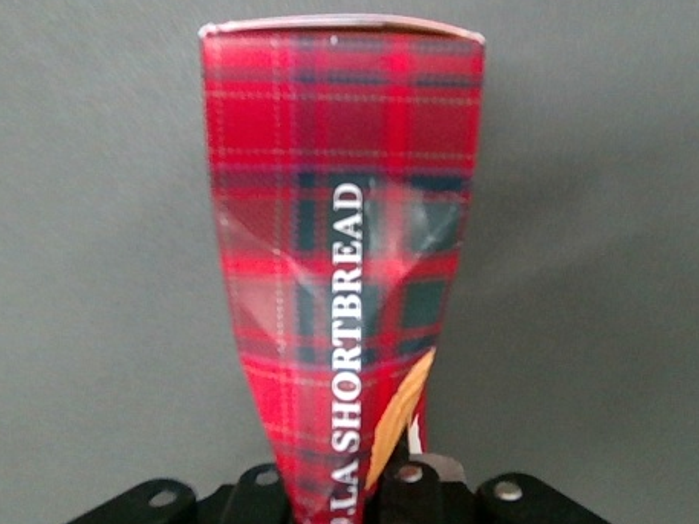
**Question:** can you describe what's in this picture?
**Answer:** a red tartan shortbread package stands against a plain grey background, with black gripper parts at the bottom edge.

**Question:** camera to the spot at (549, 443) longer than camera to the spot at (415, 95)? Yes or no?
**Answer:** yes

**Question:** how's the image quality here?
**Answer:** a bit soft and grainy

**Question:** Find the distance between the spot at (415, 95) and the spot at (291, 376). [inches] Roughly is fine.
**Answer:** approximately 2 inches

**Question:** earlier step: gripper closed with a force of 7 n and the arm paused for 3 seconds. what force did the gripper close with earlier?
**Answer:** it closed with a force of 7 n.

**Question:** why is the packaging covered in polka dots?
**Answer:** it isn't, the packaging has a tartan plaid pattern.

